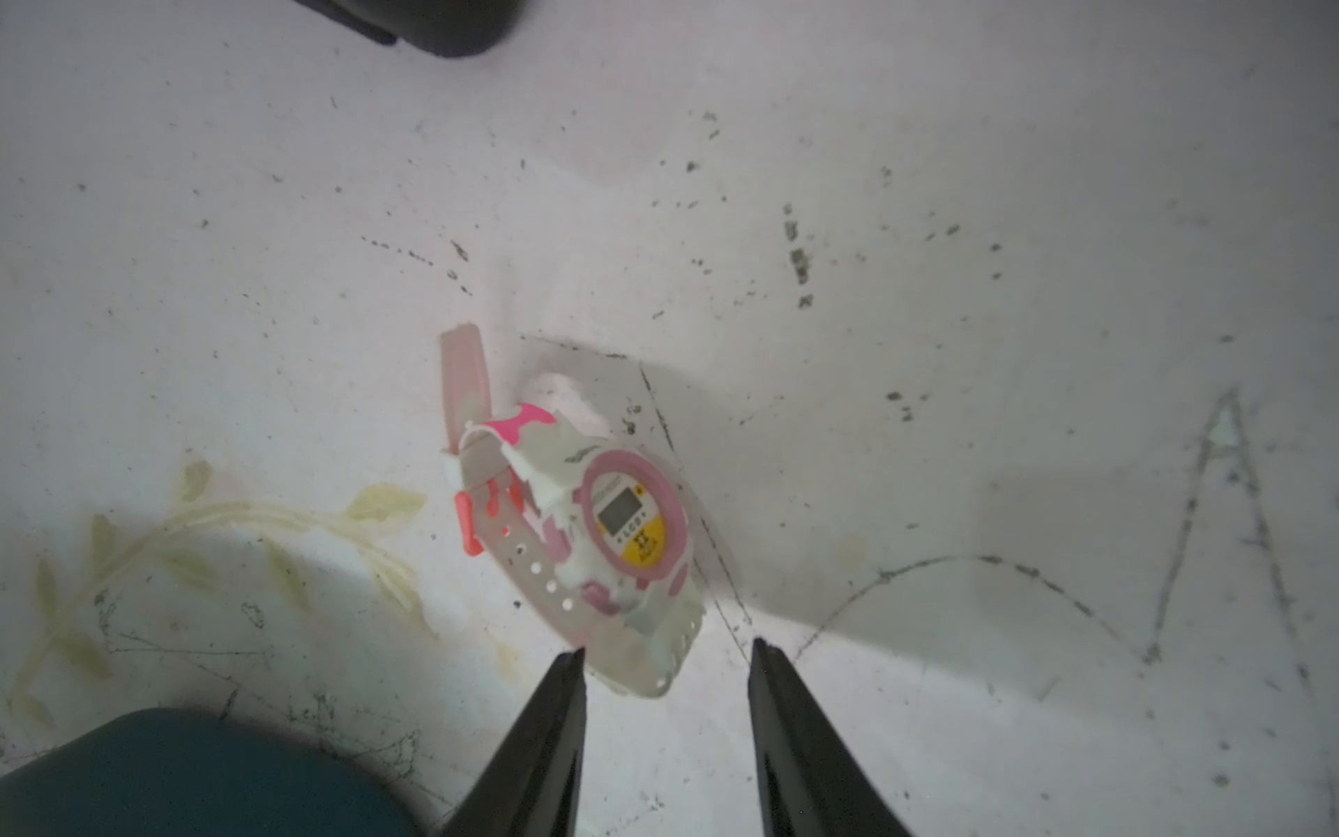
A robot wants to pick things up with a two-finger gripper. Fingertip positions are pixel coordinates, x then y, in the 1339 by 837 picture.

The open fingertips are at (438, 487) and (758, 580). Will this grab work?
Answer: Yes

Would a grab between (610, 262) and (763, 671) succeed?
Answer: No

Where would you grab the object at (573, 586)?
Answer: [[568, 663], [605, 372]]

